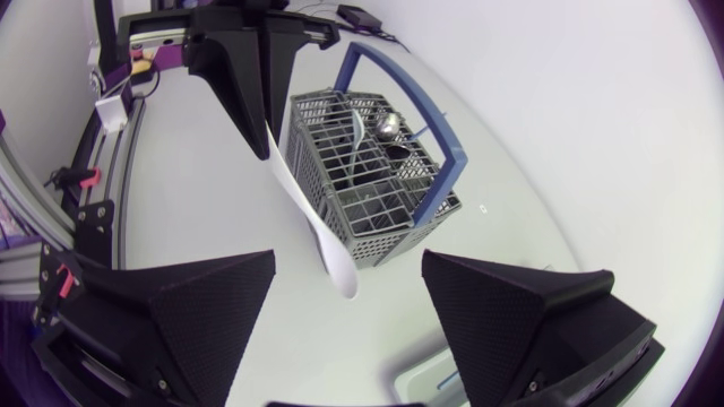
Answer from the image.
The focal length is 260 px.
| pixel 344,372 depth (from camera) | 245 millimetres. |
| depth of pixel 177,363 | 36 millimetres. |
| Euclidean distance pixel 344,372 to pixel 161,214 | 320 millimetres. |
| depth reading for pixel 234,67 | 115 millimetres. |
